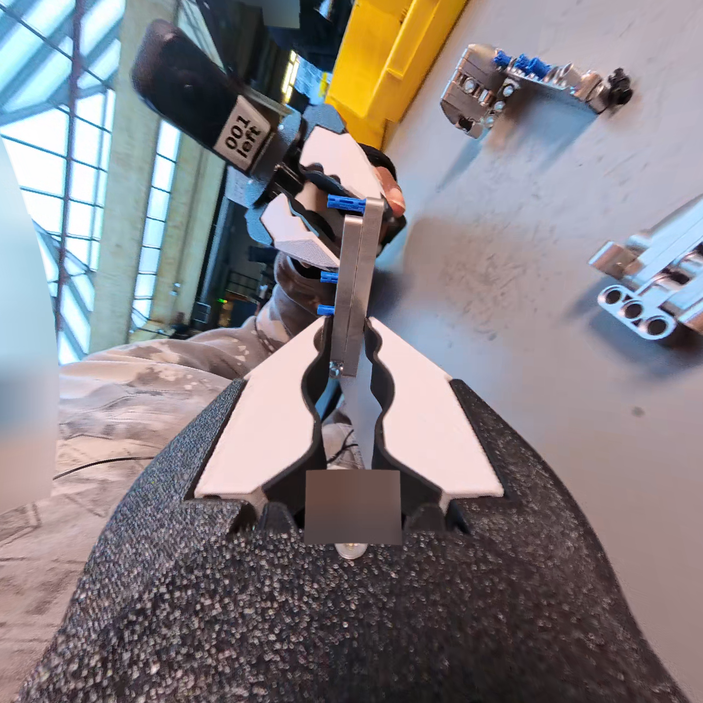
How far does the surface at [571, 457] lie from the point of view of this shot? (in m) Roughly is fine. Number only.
0.10
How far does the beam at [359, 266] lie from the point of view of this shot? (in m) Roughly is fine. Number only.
0.13
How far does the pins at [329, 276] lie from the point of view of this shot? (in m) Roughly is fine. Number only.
0.14
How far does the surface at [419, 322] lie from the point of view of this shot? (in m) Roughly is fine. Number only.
0.21
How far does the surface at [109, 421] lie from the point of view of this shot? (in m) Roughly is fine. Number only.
0.23
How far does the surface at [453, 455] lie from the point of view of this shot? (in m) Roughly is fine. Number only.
0.07
